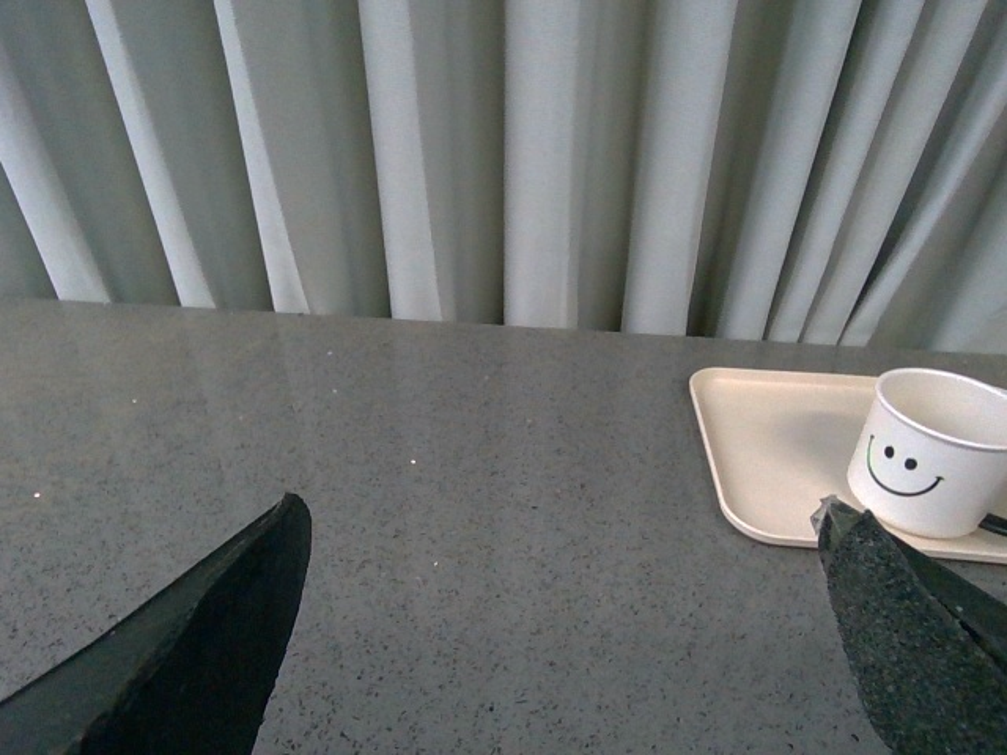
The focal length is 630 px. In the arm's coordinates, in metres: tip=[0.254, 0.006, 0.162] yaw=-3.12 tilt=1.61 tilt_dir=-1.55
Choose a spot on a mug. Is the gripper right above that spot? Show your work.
Mug: pixel (932, 458)
Going straight down, the gripper lands: below the image
Offset right in the image ≈ 0.263 m
Offset up in the image ≈ 0.239 m
Image right, in the arm's axes = (cos(yaw), sin(yaw)) = (cos(-3.12), sin(-3.12)) = (-1.000, -0.022)
Image up, in the arm's axes = (-sin(yaw), cos(yaw)) = (0.022, -1.000)
Move = offset right × image right + offset up × image up = 0.263 × (-1.000, -0.022) + 0.239 × (0.022, -1.000) = (-0.258, -0.245) m
Goal = tip + move = (0.254, 0.006) + (-0.258, -0.245) = (-0.004, -0.239) m
Distance to move = √((-0.258)² + (-0.245)²) = 0.356 m
Lined up (within 0.02 m)? 0.356 ≥ 0.02, so no
